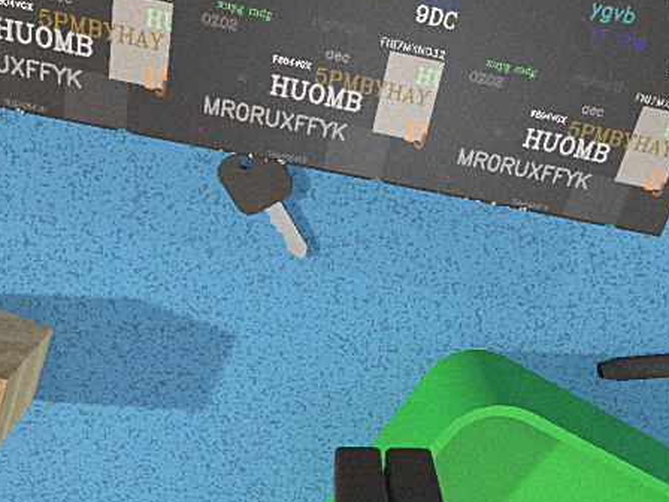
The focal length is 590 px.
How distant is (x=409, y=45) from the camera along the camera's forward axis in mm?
110

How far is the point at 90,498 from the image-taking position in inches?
9.77

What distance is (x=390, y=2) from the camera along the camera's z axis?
10.8 cm

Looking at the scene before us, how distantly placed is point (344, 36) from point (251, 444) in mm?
178

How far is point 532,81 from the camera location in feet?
0.371

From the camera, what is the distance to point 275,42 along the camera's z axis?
0.361 feet

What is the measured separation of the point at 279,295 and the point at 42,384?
0.100 m

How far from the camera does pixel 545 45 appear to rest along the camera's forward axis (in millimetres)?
111

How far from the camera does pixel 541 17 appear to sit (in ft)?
0.357

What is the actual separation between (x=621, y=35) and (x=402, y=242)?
0.353 ft

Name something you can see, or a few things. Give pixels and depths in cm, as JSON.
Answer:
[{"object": "key", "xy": [262, 194], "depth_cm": 19.6}, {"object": "plug", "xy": [665, 365], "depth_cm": 21.7}]

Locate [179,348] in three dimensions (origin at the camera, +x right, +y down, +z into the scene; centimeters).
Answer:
(-5.8, 3.7, 22.1)

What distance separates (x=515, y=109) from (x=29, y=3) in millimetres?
93

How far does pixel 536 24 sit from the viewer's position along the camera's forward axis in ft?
0.358

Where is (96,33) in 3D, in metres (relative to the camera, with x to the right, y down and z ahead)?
(-0.044, -0.040, 0.109)
